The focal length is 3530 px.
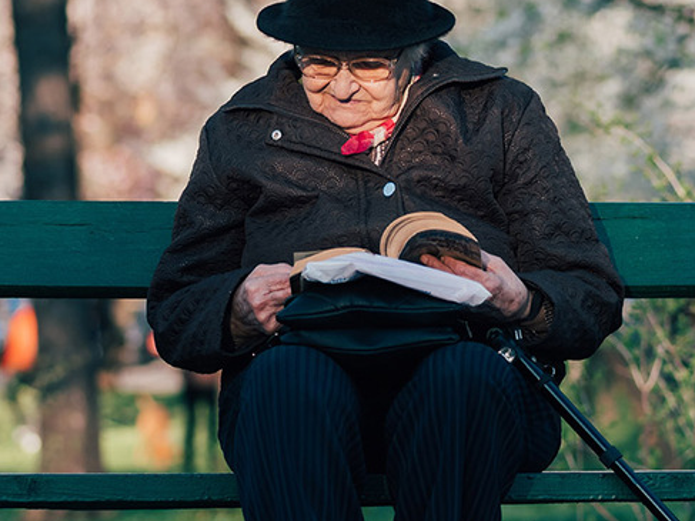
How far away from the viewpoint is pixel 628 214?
7.91 metres

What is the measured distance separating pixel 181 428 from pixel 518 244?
22438 millimetres

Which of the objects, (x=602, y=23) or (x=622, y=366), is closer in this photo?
(x=622, y=366)

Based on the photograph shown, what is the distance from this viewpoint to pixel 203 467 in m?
23.2

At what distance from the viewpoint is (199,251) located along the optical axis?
7.05 meters

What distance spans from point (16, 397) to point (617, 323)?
15946mm

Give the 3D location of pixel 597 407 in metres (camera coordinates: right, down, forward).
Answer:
(0.92, 0.54, 12.94)

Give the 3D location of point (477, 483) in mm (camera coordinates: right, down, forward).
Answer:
(219, 375, 5935)

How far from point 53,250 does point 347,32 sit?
4.27 feet

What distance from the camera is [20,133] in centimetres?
1948

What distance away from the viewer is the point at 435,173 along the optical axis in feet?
22.9

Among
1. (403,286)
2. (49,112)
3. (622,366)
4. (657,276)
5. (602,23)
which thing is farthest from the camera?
(602,23)

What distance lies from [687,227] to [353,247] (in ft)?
4.70

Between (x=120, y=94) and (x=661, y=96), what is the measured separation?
1095 inches

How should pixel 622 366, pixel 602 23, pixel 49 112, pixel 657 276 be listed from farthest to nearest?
pixel 602 23, pixel 49 112, pixel 622 366, pixel 657 276

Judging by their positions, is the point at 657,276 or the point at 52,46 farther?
the point at 52,46

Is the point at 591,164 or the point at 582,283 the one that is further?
the point at 591,164

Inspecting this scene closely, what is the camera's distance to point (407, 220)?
6580 millimetres

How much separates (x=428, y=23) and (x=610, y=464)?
0.98 meters

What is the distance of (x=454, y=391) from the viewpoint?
590 centimetres

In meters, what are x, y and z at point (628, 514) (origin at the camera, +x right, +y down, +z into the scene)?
(1.02, 0.93, 12.85)

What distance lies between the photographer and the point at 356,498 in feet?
19.3

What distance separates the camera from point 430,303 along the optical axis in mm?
6110
